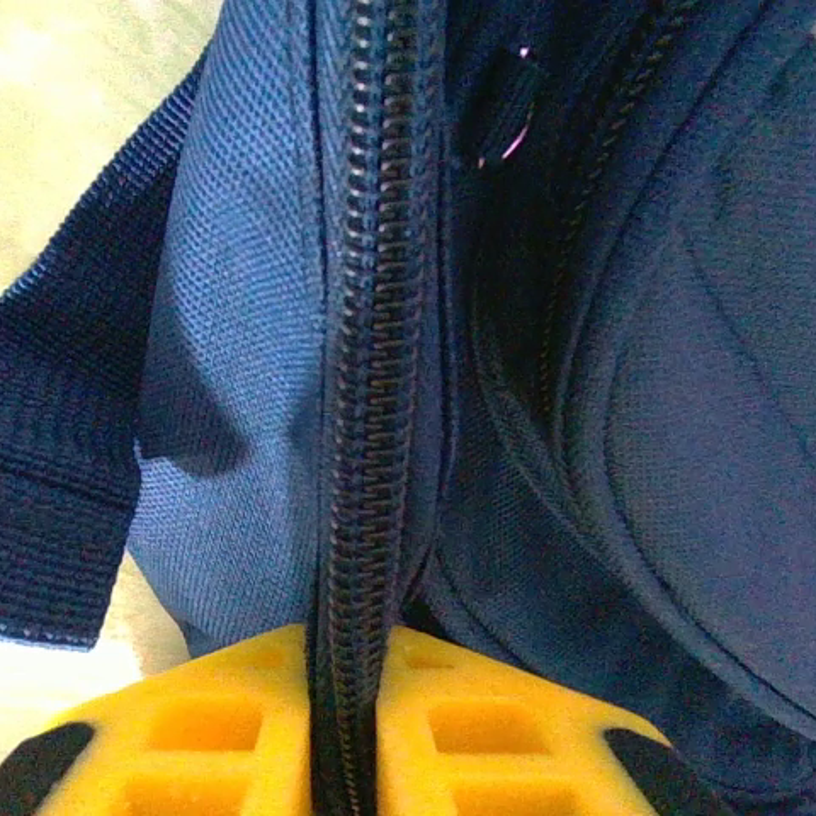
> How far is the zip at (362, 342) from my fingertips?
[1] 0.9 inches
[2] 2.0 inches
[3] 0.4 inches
[2]
